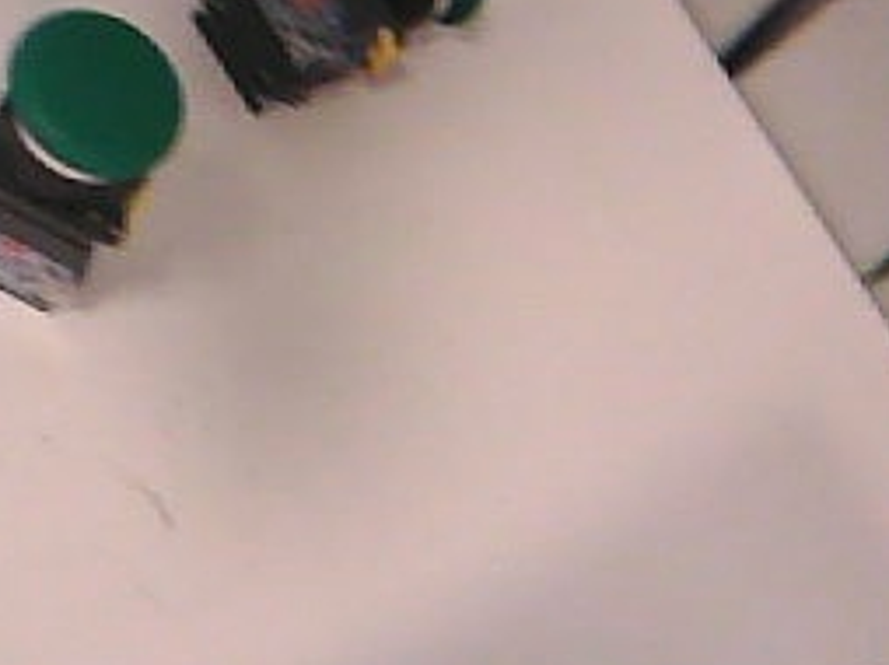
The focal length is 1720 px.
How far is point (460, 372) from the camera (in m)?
0.474
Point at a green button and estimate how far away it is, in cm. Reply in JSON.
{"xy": [92, 89], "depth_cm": 36.3}
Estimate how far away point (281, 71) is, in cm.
45.6
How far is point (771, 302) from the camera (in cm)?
53.4
